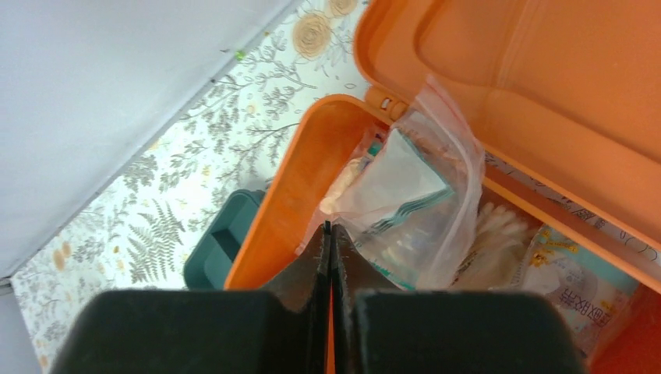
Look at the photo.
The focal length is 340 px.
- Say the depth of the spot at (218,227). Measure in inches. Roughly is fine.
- That's 14 inches.
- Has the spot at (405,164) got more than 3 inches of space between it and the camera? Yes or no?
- yes
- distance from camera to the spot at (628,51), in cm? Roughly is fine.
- Close to 14 centimetres.
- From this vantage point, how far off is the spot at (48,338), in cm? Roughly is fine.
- The spot at (48,338) sits about 65 centimetres away.
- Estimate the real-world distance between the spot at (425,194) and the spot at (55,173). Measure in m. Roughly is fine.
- Just about 0.48 metres.
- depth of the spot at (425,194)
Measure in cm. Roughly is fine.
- The spot at (425,194) sits about 14 centimetres away.
